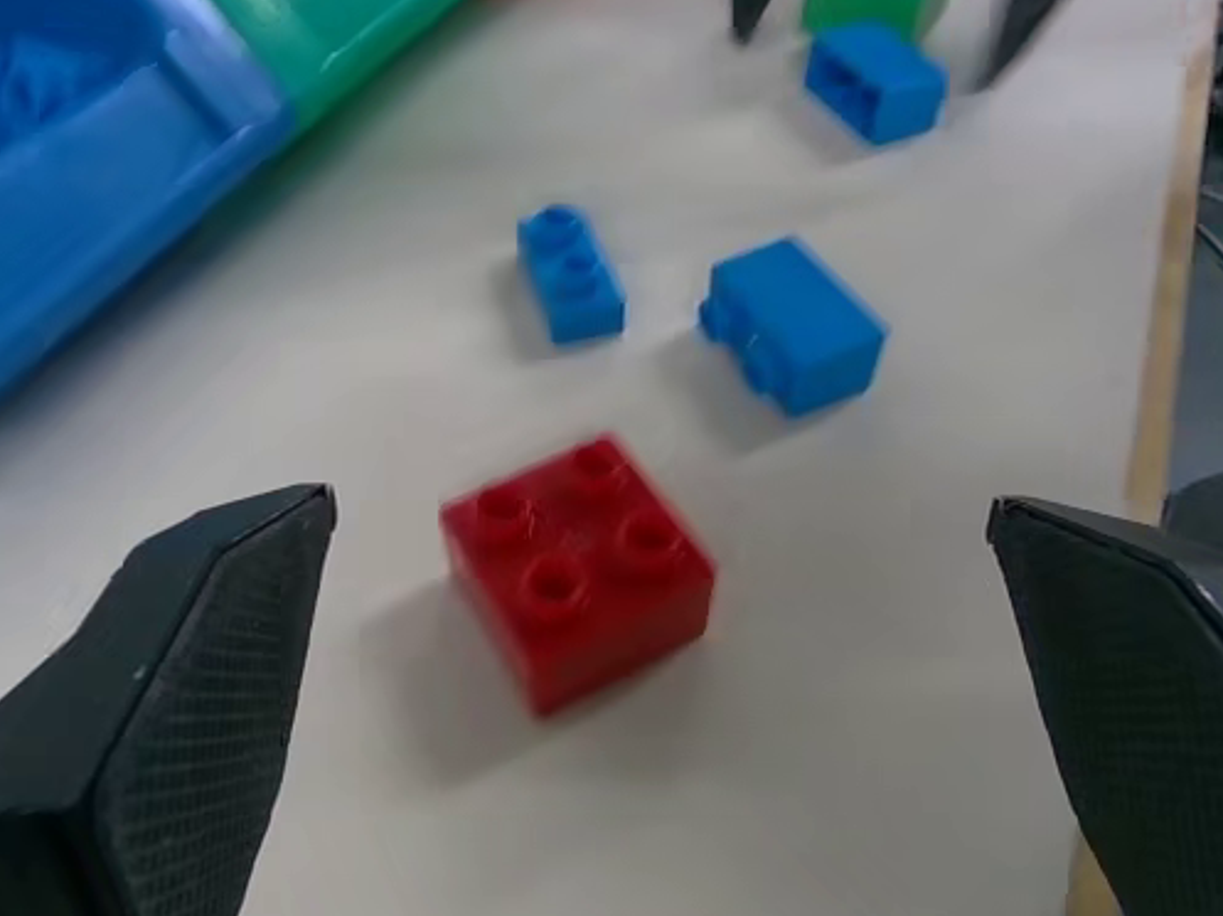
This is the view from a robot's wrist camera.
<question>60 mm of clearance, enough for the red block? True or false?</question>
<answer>true</answer>
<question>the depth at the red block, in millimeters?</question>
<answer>140 mm</answer>
